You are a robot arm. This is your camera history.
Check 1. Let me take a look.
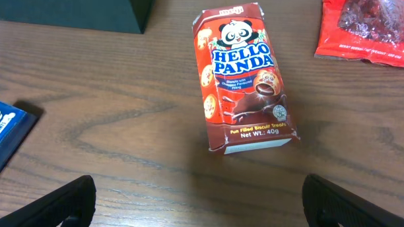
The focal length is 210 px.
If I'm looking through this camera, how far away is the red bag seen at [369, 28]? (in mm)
about 223 millimetres
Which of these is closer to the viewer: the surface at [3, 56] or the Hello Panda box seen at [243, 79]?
the Hello Panda box seen at [243, 79]
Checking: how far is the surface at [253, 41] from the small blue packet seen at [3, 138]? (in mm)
about 248 millimetres
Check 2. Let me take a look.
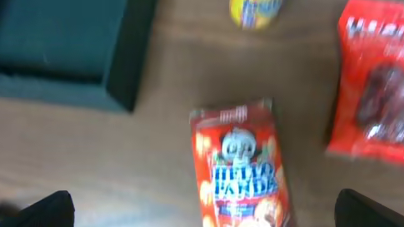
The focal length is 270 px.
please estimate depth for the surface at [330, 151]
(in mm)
about 276 millimetres
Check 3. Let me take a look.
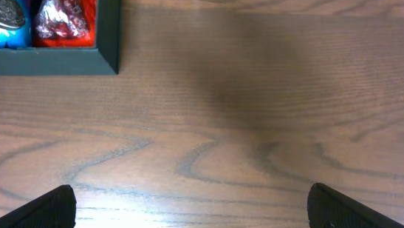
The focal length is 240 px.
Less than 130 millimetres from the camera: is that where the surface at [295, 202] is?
no
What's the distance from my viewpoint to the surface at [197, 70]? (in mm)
about 316 millimetres
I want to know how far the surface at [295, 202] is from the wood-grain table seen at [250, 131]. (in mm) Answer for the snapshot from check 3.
about 102 millimetres
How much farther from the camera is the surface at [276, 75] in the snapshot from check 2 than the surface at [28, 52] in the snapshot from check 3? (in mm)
73 millimetres
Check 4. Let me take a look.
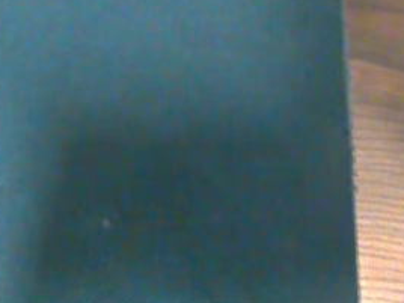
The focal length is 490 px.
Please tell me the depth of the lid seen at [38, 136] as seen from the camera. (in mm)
about 140 millimetres
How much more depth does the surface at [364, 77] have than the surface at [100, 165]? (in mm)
about 104 millimetres
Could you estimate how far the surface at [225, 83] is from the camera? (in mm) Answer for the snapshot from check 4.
about 147 millimetres
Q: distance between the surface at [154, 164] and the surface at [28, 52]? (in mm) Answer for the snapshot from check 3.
about 178 millimetres
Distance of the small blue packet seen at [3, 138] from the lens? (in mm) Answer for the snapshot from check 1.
about 191 millimetres
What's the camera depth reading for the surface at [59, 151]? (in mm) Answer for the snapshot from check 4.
about 140 millimetres
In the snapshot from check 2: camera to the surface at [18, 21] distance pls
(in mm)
about 318 millimetres
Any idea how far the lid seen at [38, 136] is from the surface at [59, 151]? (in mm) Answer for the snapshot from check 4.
about 7 millimetres
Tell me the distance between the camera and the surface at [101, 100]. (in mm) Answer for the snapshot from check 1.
about 228 millimetres
